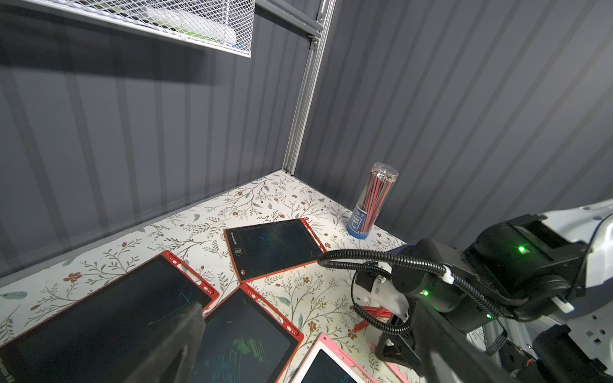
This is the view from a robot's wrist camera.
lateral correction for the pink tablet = right
